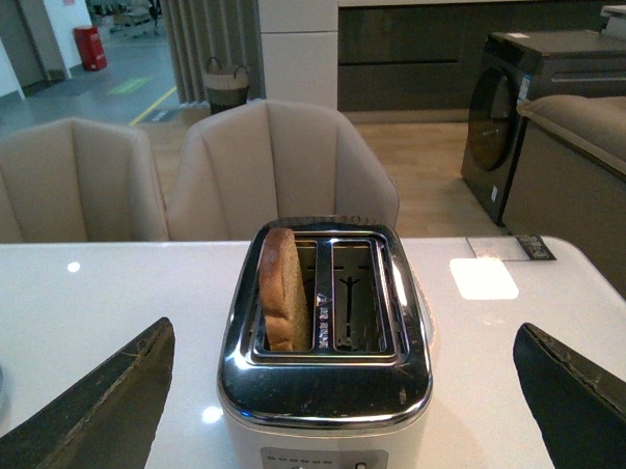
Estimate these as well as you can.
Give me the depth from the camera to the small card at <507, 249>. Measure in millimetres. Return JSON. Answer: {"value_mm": 721}
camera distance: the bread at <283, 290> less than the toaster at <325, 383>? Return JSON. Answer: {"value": false}
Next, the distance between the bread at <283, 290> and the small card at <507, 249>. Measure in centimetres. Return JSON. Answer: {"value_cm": 55}
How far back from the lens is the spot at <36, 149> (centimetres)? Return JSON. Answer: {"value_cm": 86}
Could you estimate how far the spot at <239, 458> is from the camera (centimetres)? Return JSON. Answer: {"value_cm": 29}
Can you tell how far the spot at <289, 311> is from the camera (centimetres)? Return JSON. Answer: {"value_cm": 32}
